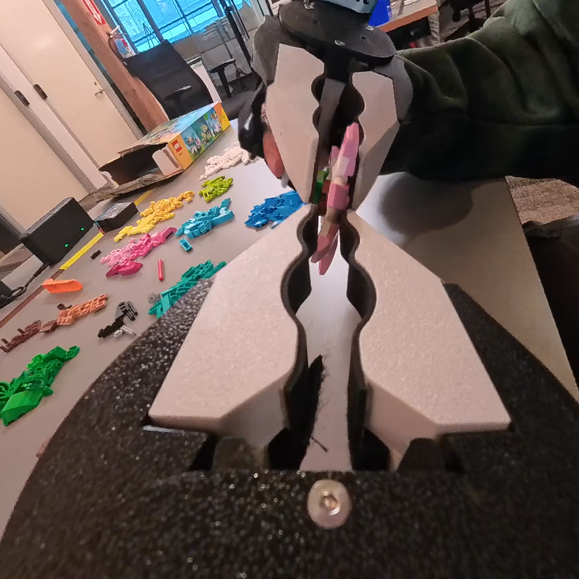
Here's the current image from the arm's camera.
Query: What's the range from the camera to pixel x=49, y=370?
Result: Approximately 35.2 cm
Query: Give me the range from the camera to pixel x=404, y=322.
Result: Approximately 8.3 cm
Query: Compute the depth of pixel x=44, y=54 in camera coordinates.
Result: Approximately 417.0 cm
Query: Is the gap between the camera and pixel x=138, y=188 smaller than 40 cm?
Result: Nope
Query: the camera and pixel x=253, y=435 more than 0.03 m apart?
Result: Yep
